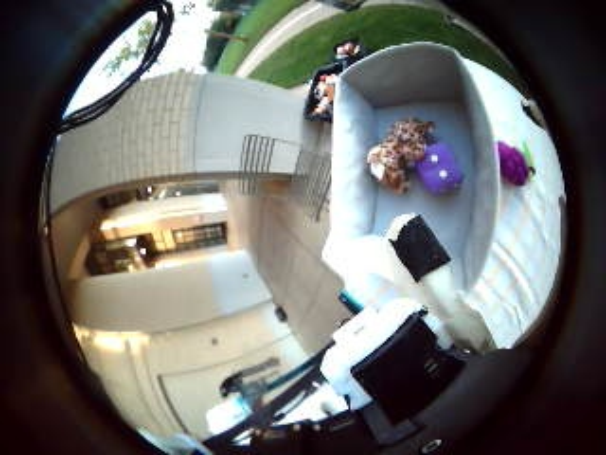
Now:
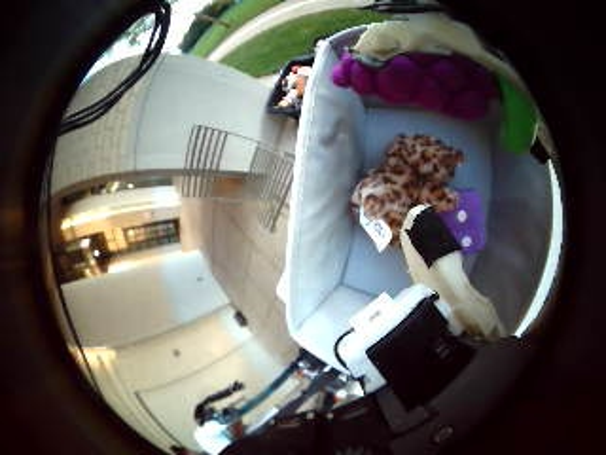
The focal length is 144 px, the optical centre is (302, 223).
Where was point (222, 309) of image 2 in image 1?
[264, 305]
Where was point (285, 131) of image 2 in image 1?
[322, 135]
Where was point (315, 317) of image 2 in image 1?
[352, 244]
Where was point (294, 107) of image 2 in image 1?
[328, 112]
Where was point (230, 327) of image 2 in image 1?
[270, 321]
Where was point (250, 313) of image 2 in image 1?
[291, 309]
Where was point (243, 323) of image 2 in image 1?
[283, 318]
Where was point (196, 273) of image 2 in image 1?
[241, 271]
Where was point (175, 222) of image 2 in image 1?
[222, 226]
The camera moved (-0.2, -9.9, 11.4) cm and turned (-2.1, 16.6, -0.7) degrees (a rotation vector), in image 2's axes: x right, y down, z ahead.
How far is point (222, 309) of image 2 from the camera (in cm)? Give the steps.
Match in image 1: (264, 305)
Lens distortion: too large to triangulate
Depth ≈ 254.2 cm
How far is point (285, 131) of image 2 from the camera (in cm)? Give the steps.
Match in image 1: (322, 135)
Lens distortion: too large to triangulate
Depth ≈ 120.4 cm
